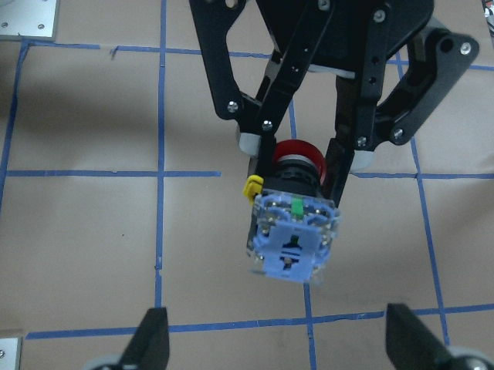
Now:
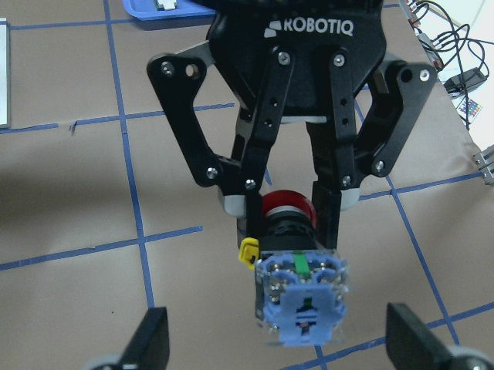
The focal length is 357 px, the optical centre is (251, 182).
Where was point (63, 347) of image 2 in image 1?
[74, 256]
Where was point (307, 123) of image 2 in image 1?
[337, 78]
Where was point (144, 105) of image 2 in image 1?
[186, 42]
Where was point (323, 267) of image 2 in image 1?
[317, 213]
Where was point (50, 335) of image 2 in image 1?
[64, 243]
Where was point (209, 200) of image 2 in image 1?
[232, 149]
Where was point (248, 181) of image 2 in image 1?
[265, 122]
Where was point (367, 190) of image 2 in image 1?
[393, 169]
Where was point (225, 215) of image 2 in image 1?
[244, 166]
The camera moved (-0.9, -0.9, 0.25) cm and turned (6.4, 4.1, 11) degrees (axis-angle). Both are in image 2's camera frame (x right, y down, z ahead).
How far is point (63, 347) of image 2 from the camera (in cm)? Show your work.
Match in image 1: (74, 256)
Lens distortion: small
Without the rotation = (74, 256) rotated by (-6.4, -4.1, -11) degrees = (57, 340)
Disparity in y = 340 - 347 = -7 px, too small to triangulate
Depth by eye: about 50.9 cm
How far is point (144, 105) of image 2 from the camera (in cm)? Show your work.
Match in image 1: (186, 42)
Lens distortion: small
Without the rotation = (186, 42) rotated by (-6.4, -4.1, -11) degrees = (141, 101)
Disparity in y = 101 - 105 = -4 px, too small to triangulate
Depth by eye: about 68.7 cm
